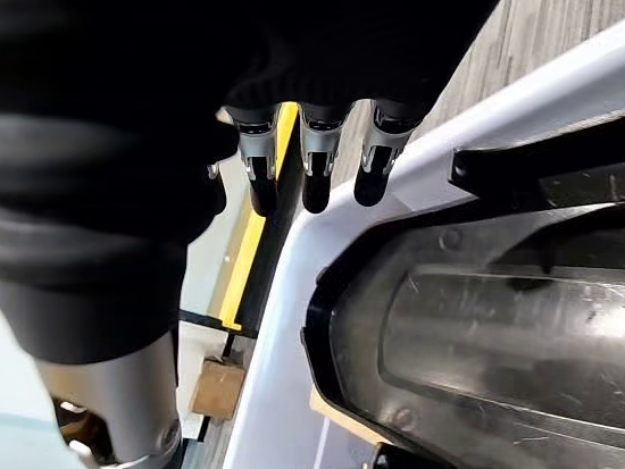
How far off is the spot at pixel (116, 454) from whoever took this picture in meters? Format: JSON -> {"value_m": 0.068}
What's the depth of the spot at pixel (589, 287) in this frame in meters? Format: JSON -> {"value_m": 0.135}
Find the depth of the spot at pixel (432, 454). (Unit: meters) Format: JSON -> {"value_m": 0.144}
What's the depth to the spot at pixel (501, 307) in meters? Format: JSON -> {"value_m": 0.156}
